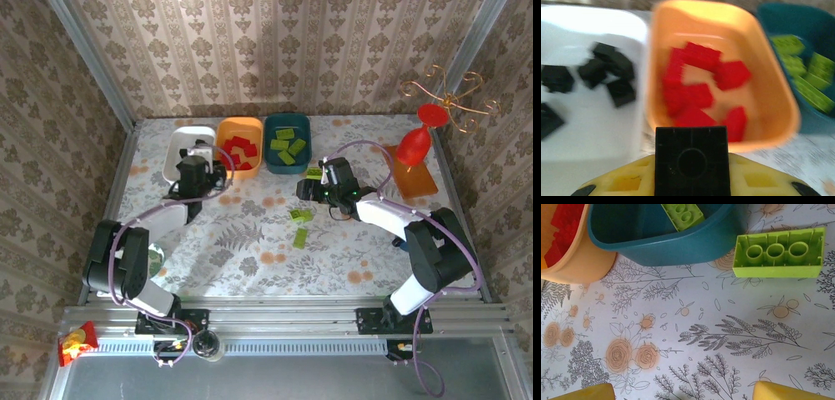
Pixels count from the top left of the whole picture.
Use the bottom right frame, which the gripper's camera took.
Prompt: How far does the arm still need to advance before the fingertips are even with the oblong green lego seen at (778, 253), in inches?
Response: The oblong green lego seen at (778, 253): 3.6 in.

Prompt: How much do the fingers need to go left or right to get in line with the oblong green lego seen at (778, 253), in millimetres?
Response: It comes to 79 mm to the right.

